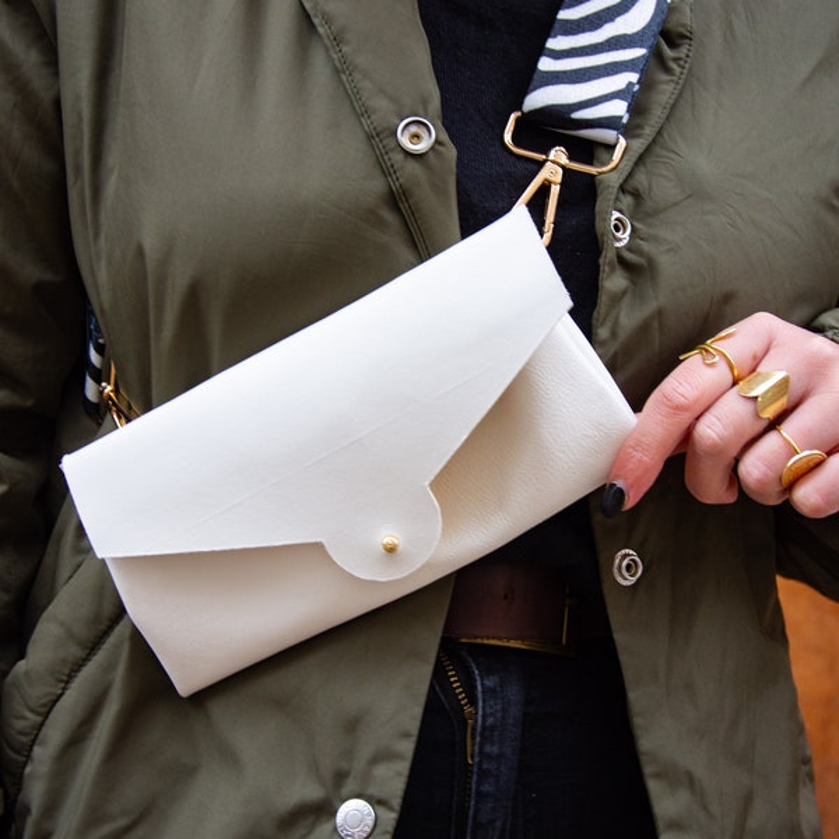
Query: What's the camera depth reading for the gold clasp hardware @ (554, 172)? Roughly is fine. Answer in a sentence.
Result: The camera is 584 millimeters from the gold clasp hardware @ (554, 172).
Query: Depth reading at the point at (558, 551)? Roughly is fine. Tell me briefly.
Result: Looks like 589 millimeters.
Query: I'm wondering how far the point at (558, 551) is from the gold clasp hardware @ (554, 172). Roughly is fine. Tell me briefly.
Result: Just about 154 millimeters.
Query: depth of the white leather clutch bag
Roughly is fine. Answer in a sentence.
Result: I'd say 533 millimeters.
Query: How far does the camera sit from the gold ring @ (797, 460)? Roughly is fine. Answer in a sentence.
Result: It's 547 millimeters away.
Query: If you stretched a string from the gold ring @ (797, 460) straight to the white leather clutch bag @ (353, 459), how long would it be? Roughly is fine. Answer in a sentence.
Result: They're about 168 millimeters apart.
